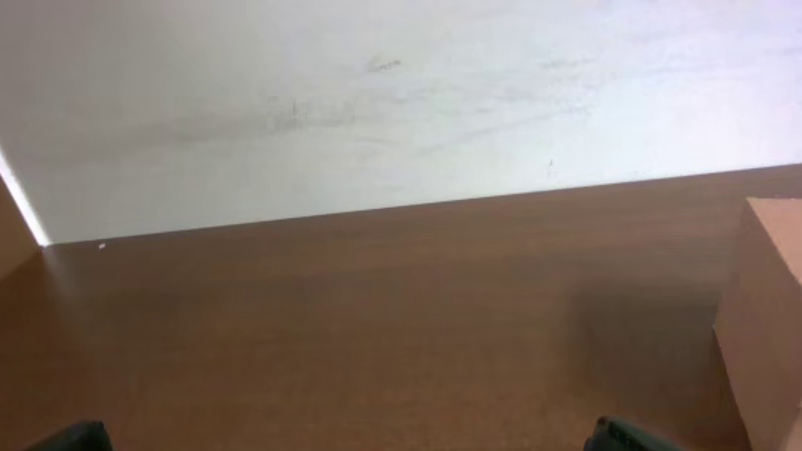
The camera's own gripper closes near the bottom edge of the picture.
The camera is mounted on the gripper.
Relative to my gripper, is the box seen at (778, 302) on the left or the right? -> right
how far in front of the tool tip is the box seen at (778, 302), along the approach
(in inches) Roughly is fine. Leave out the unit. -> 6
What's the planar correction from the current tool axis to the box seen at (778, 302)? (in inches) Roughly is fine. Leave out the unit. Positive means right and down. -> [8, 2]
